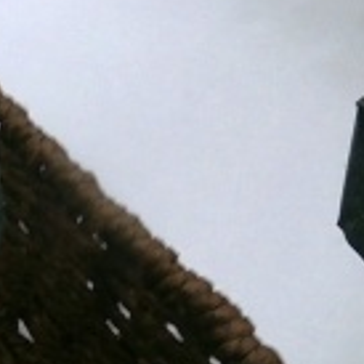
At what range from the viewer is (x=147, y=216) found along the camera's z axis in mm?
286

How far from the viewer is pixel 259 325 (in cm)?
26.8

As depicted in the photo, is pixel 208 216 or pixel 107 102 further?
pixel 107 102

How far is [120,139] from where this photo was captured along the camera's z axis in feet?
1.022

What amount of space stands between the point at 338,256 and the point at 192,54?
0.511 feet

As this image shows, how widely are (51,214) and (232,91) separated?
230mm

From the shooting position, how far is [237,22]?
40.6cm

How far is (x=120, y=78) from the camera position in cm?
34.0

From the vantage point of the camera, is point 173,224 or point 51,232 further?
point 173,224

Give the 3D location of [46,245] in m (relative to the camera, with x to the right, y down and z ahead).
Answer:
(-0.039, 0.018, 0.163)

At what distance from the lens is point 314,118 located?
0.369 m

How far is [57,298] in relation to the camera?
0.179m

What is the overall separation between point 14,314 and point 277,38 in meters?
0.276

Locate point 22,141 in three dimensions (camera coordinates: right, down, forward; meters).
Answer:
(-0.040, -0.010, 0.143)

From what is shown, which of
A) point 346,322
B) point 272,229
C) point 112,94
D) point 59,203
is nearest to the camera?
point 59,203

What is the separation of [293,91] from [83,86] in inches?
5.41

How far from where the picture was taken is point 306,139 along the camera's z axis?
355 millimetres

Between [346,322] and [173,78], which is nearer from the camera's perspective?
[346,322]

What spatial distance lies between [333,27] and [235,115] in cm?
14.0

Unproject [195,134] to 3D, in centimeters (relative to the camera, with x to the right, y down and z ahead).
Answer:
(0.7, -2.7, 33.0)

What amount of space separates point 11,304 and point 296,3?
0.328 m

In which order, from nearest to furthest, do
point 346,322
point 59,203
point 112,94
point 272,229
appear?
point 59,203 → point 346,322 → point 272,229 → point 112,94

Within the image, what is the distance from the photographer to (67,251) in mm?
156
